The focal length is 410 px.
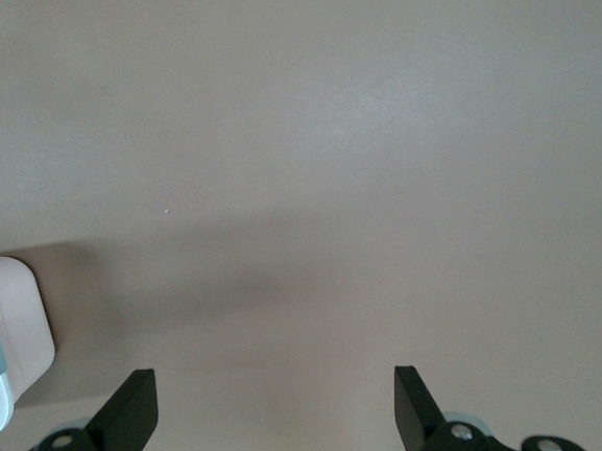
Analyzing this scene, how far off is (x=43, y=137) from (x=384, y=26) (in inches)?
20.18

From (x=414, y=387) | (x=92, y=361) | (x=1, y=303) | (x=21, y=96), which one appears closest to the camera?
(x=414, y=387)

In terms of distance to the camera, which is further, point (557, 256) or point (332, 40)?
point (557, 256)

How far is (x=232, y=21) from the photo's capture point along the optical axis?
0.553m

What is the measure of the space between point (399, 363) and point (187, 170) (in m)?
0.437

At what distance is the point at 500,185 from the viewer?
57.7 cm

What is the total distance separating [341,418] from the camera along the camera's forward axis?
647 millimetres

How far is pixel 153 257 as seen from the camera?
613 millimetres

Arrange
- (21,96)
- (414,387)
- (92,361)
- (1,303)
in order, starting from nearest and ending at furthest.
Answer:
1. (414,387)
2. (1,303)
3. (21,96)
4. (92,361)

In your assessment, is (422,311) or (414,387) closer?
(414,387)

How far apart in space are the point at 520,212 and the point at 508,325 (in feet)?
0.571

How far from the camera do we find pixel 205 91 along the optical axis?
22.44 inches

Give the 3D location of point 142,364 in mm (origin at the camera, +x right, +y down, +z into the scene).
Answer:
(-254, 223, 643)

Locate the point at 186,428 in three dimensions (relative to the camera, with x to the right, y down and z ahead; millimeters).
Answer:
(-189, 335, 660)

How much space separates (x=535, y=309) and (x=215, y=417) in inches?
20.94

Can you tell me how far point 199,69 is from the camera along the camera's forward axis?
0.565 meters

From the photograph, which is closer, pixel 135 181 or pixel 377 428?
pixel 135 181

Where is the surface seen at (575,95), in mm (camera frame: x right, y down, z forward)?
(380, -180, 553)

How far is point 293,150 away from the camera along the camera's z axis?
0.580 metres

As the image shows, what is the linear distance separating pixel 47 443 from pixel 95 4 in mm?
619

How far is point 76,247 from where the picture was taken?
2.017 feet

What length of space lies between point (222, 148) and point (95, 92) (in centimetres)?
19.8

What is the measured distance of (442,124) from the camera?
566mm
